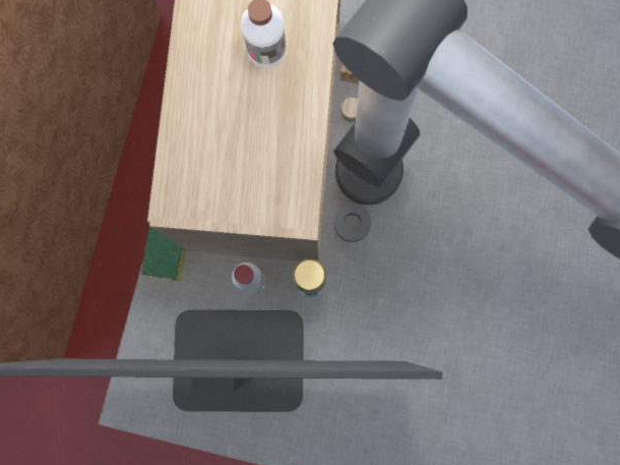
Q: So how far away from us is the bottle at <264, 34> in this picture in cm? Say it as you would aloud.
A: Eighty-seven centimetres
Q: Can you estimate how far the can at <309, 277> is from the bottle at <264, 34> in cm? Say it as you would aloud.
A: Thirty-eight centimetres
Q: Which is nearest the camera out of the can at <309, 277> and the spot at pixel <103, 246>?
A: The can at <309, 277>
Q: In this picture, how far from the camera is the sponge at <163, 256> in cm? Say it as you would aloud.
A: One hundred eighteen centimetres
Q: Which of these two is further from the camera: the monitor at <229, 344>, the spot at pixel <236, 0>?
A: The monitor at <229, 344>
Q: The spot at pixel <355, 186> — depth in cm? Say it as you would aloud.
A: One hundred nineteen centimetres
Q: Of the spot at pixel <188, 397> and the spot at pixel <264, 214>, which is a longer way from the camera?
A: The spot at pixel <188, 397>
